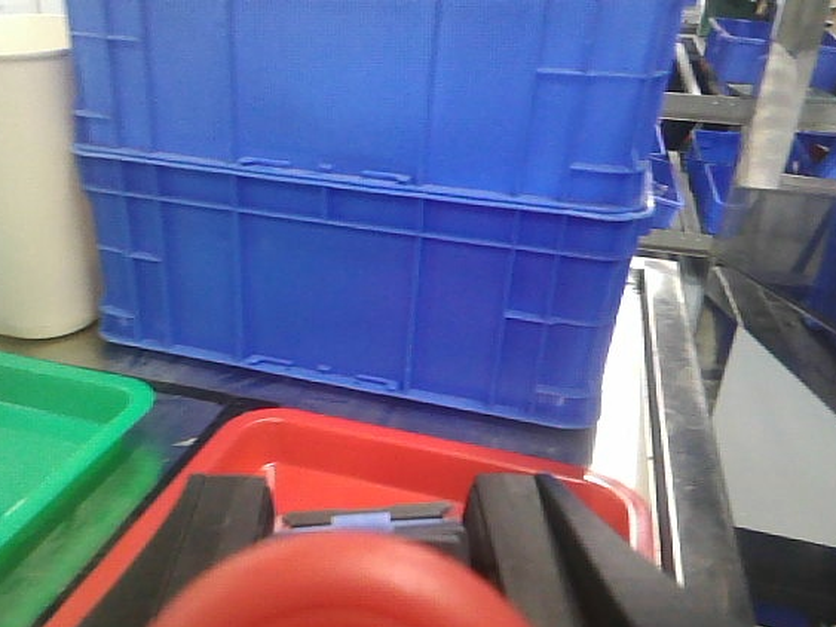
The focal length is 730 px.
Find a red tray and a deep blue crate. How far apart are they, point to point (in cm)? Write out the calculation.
Red tray: at (319, 461), depth ≈ 46.7 cm
Deep blue crate: at (455, 303), depth ≈ 50.8 cm
Gap across the image ≈ 13.7 cm
Depth gap = 50.8 − 46.7 = 4.1 cm
Distance = √(gap across the image² + depth gap²) = √(13.7² + 4.1²) = 14.3 cm
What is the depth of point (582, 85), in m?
0.427
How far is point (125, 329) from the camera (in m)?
0.602
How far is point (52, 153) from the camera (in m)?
0.551
